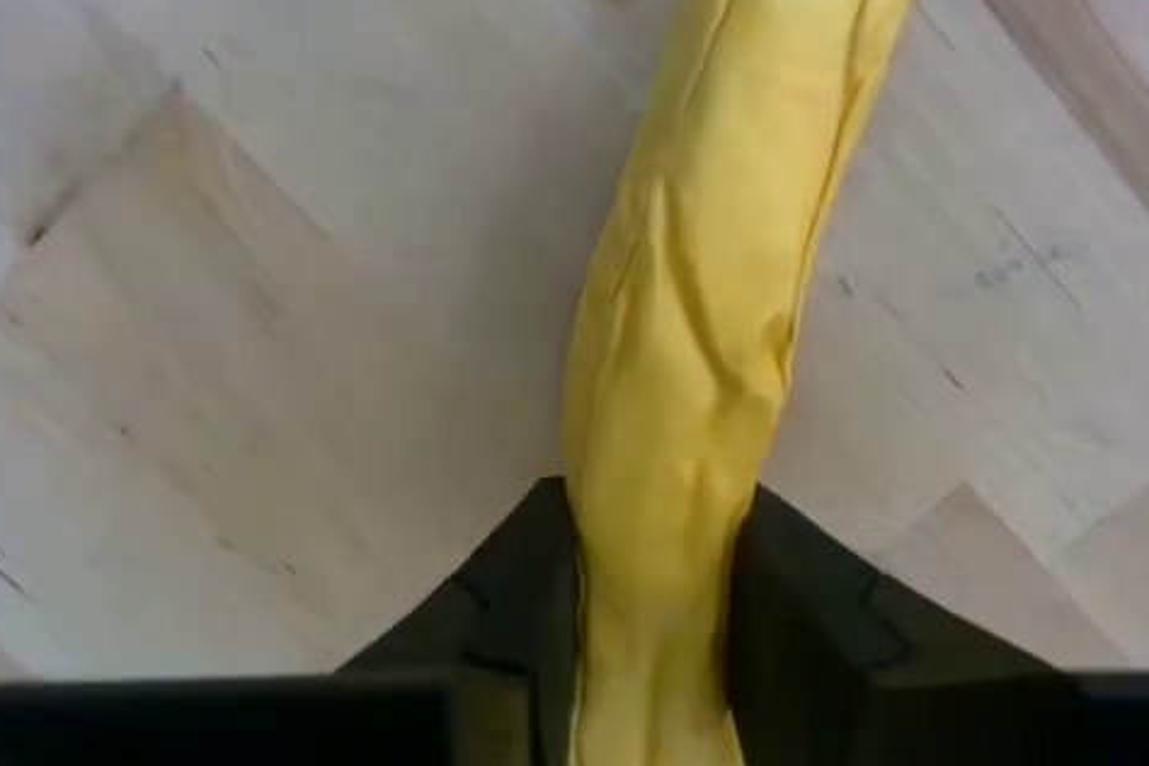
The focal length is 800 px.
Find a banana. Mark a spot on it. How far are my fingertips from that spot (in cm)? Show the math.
Where the fingertips would meet: pixel (659, 521), depth ≈ 10.9 cm
Banana: pixel (721, 318), depth ≈ 8.7 cm
Forward = object depth - fingertip depth = 8.7 - 10.9 = -2.2 cm
Right of the fingertips ≈ 0.5 cm
Down from the fingertips ≈ -2.6 cm
Straight-line distance = √(forward² + right² + down²) = √((-2.2)² + 0.5² + (-2.6)²) = 3.4 cm
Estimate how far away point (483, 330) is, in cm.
11.8
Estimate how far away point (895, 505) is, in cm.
12.3
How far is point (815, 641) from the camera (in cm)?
6.7
